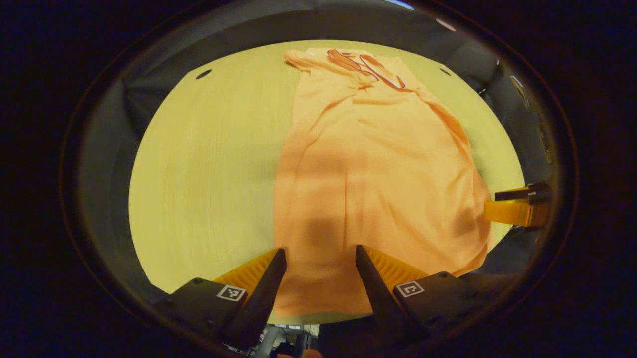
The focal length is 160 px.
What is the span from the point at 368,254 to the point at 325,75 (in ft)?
1.089

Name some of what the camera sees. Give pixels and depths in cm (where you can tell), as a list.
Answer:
- wooden table (209, 149)
- orange polo shirt (372, 164): 18.0 cm

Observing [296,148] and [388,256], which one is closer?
[388,256]

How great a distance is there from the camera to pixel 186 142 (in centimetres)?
19.5

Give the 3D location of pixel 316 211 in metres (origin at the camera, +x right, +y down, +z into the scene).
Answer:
(-0.001, 0.033, 0.160)

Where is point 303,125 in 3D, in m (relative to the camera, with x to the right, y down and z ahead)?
(-0.018, -0.085, 0.196)

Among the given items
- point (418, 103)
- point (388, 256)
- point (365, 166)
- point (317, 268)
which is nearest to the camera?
point (388, 256)

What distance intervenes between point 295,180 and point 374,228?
0.105 m

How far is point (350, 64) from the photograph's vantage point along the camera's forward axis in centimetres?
24.1

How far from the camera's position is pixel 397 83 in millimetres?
231

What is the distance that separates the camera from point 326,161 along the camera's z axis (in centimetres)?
17.9

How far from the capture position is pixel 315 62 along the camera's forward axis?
0.250 metres

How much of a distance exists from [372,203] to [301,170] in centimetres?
8.9

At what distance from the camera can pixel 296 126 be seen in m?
0.196

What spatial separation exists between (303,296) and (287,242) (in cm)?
7.3

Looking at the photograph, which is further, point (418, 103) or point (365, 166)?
point (418, 103)

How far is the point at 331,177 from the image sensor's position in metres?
0.173

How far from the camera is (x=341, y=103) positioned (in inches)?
8.34
